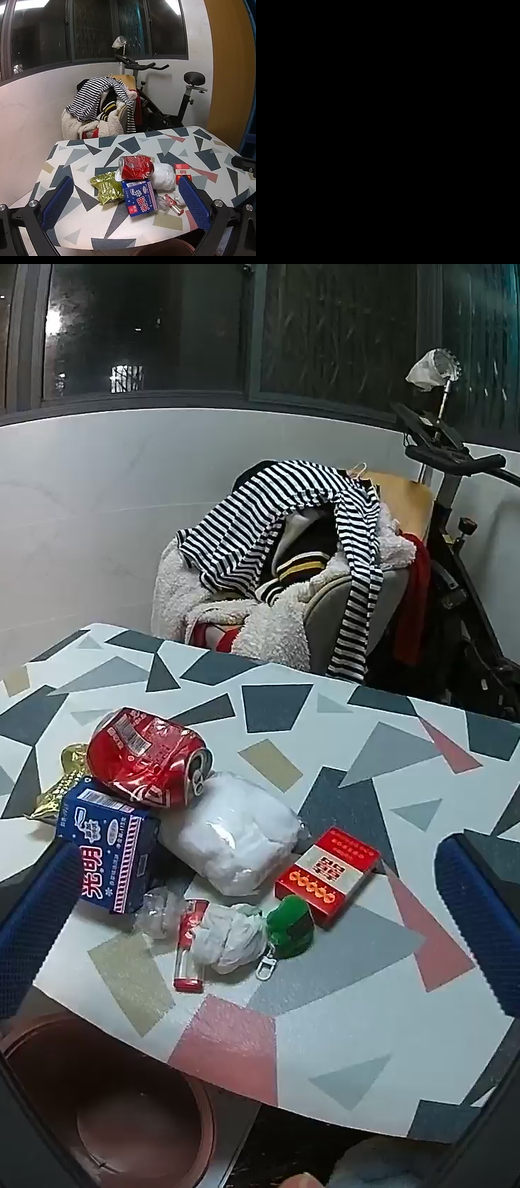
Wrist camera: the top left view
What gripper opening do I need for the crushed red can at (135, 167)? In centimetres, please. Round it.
10 centimetres
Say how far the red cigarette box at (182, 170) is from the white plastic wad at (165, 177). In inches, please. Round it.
4 inches
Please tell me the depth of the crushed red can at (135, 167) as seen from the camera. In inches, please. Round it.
14 inches
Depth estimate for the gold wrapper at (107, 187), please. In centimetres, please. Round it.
39 centimetres
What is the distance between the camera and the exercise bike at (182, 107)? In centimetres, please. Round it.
110 centimetres
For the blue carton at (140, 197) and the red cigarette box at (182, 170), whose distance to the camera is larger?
the red cigarette box
